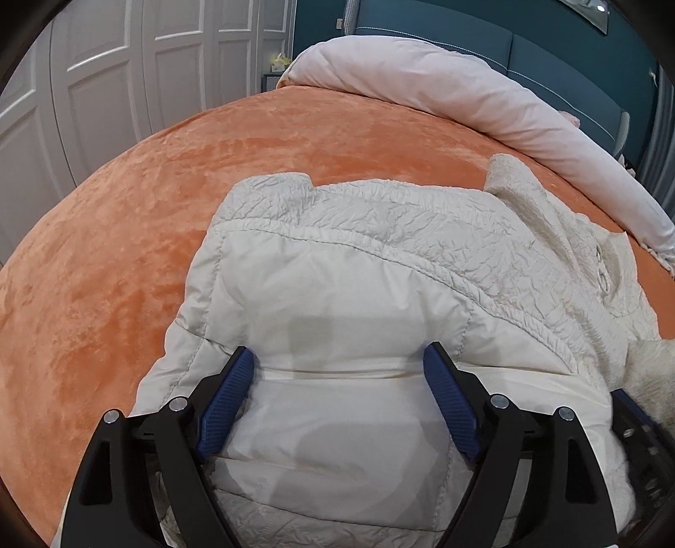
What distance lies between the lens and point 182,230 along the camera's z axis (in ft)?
0.528

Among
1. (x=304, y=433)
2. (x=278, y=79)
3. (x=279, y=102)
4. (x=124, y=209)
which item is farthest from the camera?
(x=278, y=79)

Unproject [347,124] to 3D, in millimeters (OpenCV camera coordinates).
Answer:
(15, -254, 363)

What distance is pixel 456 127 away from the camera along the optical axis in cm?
49.8

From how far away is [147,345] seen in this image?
10.4cm

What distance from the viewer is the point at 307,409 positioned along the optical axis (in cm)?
9.1

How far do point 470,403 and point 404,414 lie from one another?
0.096 ft

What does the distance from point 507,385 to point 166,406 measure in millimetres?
130

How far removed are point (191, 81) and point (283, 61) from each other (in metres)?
0.762

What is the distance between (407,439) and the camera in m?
0.082

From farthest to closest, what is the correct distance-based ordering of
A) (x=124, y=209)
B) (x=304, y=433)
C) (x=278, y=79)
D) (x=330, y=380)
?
1. (x=278, y=79)
2. (x=124, y=209)
3. (x=330, y=380)
4. (x=304, y=433)

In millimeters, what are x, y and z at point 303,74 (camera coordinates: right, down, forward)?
(-103, -624, 593)

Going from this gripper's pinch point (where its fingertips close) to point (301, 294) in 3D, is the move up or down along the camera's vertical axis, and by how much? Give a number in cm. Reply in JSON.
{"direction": "up", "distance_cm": 3.0}

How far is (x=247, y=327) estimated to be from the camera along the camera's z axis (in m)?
0.102

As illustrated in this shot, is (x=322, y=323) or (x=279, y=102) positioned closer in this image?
(x=322, y=323)

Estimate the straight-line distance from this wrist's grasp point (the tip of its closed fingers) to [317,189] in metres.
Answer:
0.085

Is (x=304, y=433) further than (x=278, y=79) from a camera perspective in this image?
No

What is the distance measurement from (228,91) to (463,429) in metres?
1.581

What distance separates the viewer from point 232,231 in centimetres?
10.6

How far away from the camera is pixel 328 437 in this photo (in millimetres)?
82

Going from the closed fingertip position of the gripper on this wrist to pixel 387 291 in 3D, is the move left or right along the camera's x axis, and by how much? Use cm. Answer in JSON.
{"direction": "right", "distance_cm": 1.9}

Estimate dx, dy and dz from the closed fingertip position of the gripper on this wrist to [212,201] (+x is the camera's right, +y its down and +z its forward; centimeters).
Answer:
(-10.1, -10.1, 5.6)

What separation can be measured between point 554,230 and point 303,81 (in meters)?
0.780

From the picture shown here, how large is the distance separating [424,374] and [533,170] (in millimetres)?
571

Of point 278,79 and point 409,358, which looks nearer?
point 409,358

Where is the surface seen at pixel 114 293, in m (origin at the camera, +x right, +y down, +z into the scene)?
(-0.141, 0.006, 0.119)

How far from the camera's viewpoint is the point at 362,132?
341mm
